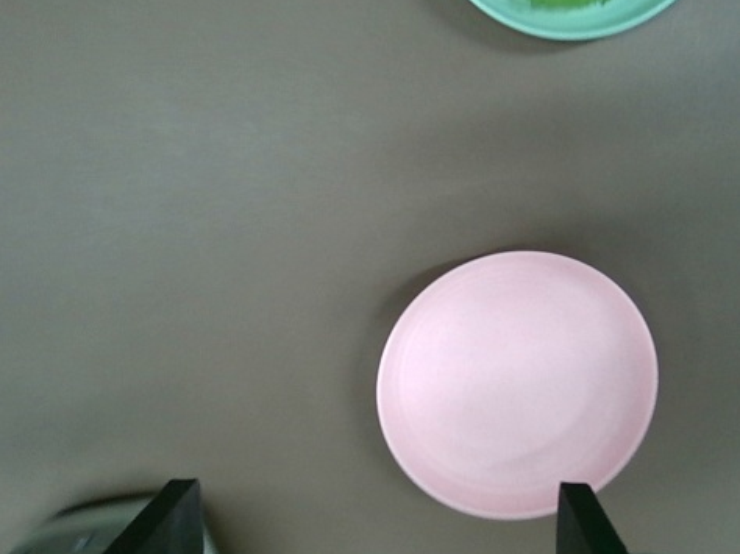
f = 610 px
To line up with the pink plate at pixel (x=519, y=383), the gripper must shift right.
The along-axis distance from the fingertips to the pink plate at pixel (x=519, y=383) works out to 27.8 cm.
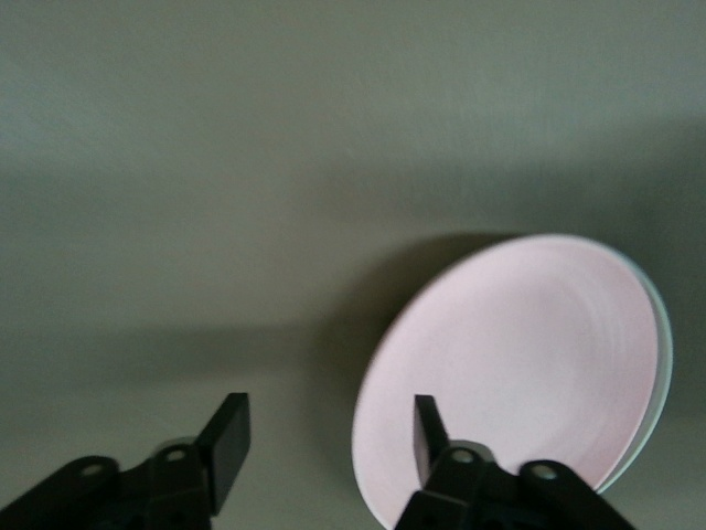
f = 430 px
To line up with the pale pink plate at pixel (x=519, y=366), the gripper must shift right.
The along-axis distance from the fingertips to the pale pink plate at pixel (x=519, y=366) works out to 8.6 cm.
